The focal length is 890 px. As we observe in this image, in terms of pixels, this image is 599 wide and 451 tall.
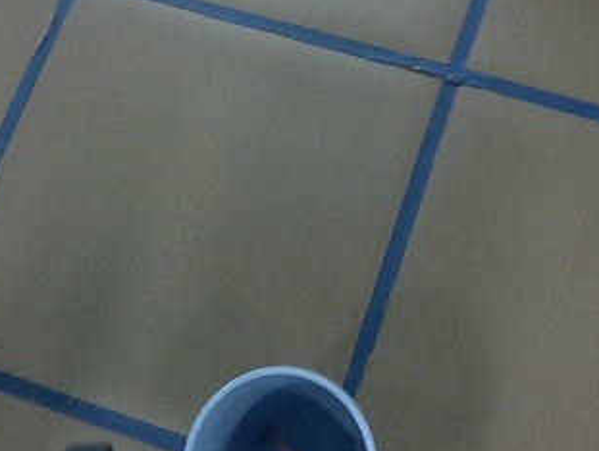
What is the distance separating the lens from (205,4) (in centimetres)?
53.5

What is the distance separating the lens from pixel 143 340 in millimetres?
494

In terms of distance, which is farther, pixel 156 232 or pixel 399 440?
pixel 156 232

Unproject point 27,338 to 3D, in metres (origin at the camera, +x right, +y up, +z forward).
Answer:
(-0.149, -0.061, 0.502)

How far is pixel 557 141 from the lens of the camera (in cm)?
49.1

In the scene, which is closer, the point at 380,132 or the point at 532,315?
the point at 532,315

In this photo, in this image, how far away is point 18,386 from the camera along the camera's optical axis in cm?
49.7

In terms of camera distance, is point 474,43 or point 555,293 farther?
point 474,43

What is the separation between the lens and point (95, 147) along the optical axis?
52.2 centimetres

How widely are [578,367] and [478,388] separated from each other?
53 millimetres

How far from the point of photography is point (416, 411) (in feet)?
1.54

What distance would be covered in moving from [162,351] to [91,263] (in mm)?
65

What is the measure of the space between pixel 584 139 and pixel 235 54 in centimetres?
20.7

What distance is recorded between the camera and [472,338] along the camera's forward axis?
1.557 ft

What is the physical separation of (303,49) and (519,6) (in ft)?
0.43

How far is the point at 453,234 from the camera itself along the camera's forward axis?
1.599ft

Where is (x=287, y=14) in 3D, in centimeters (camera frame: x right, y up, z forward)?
(-0.7, 12.7, 52.7)

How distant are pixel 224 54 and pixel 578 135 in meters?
0.21

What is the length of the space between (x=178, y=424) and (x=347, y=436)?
0.295ft

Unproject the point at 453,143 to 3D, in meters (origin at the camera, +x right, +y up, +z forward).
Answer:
(0.087, 0.046, 0.498)

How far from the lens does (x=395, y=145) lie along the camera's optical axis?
0.50 metres
